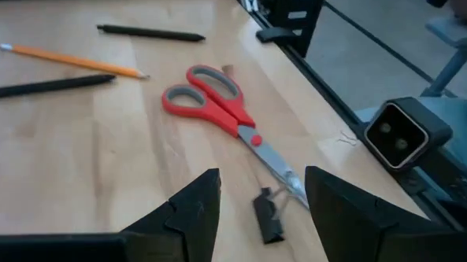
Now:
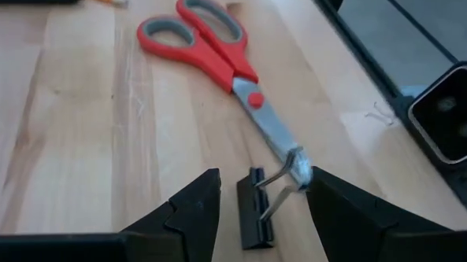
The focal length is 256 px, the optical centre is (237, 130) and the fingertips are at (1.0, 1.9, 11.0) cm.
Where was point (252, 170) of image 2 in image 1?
[262, 190]
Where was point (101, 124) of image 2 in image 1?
[149, 171]
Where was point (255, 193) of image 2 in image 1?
[267, 204]
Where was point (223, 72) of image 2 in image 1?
[230, 123]
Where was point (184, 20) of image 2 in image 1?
[194, 86]
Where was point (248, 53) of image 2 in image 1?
[245, 106]
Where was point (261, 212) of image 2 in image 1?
[272, 215]
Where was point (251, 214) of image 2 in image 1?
[266, 218]
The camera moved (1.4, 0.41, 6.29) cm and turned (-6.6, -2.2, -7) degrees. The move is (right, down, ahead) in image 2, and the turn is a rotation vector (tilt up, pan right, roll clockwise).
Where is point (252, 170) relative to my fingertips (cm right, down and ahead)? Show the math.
Same point in image 1: (262, 190)
Lens distortion: small
With the camera's turn undone = (262, 190) rotated by (6.6, 2.2, 7) degrees = (266, 163)
Shift in x = 266 - 252 = 14 px
Pixels from centre = 266 - 237 = 29 px
Depth = (focal length × move right - pixels from centre × move ahead) / shift = (256 × 1.4 - 29 × 6.29) / 14 = (358.4 - 182.41) / 14 = 175.99 / 14 = 12.6 cm
Right of the camera = (x - centre x) × depth / focal length = (252 - 237) × 12.6 / 256 = 0.7 cm
Down from the camera = (y - centre y) × depth / focal length = (170 - 130) × 12.6 / 256 = 2.0 cm
Offset = (right, down, depth) - fingertips = (0.7, 2.0, 12.6) - (1.0, 1.9, 11.0) = (-0.3, 0.1, 1.6) cm
Would the fingertips close on that exact spot? no
